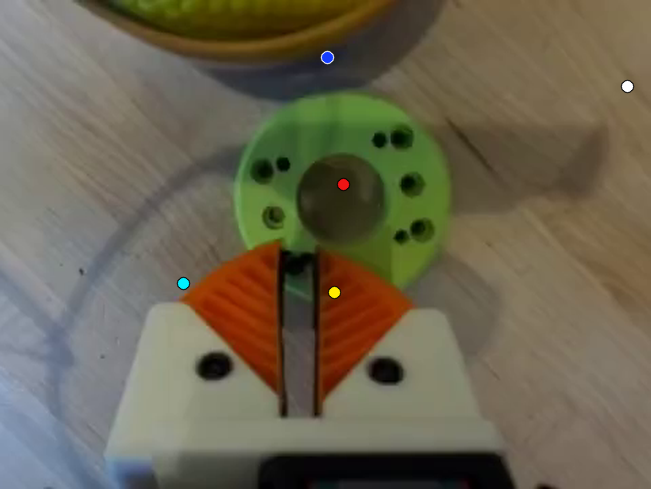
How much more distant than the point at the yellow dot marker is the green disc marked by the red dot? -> 3.8 centimetres.
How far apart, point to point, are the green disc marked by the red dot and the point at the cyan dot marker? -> 8.5 centimetres.
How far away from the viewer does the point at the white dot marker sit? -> 21.8 centimetres.
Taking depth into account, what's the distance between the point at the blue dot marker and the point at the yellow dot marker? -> 10.2 centimetres.
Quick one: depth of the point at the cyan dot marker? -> 22.3 centimetres.
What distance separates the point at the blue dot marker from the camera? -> 21.0 centimetres.
